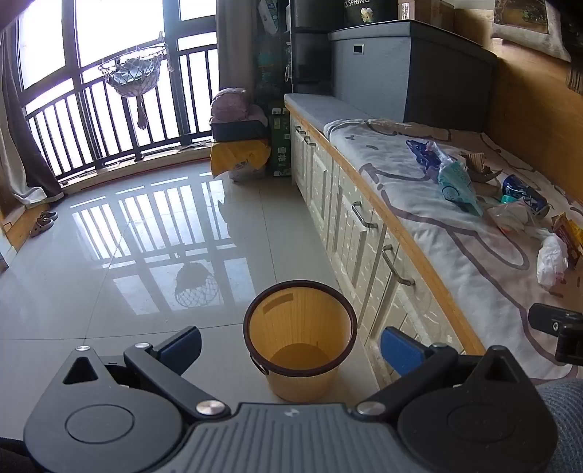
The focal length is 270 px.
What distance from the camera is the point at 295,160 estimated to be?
1.39 meters

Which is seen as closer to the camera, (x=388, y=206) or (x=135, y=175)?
(x=388, y=206)

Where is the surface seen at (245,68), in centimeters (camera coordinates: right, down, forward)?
(-31.5, -133.7, 146.9)

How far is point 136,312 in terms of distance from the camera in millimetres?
926

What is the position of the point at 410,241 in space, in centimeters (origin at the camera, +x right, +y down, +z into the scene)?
(17.6, -3.7, 37.6)

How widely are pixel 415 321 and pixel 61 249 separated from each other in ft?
6.08

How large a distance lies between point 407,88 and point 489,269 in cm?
61.0

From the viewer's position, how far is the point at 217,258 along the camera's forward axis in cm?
114.1

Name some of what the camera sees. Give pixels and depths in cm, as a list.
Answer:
- yellow cloth (237, 146): 142.3 cm
- yellow bin (300, 338): 77.2 cm

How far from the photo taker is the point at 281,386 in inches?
24.01

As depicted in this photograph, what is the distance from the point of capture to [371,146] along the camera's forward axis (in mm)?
559

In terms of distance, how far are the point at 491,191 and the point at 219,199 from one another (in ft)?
4.52

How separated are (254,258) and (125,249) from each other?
70.0 cm

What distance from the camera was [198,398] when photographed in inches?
2.51

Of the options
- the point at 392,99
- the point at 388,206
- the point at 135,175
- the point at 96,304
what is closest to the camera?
the point at 388,206

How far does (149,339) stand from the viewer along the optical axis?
33.16 inches

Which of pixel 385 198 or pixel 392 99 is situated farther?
pixel 392 99

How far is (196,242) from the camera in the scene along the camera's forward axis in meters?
1.22
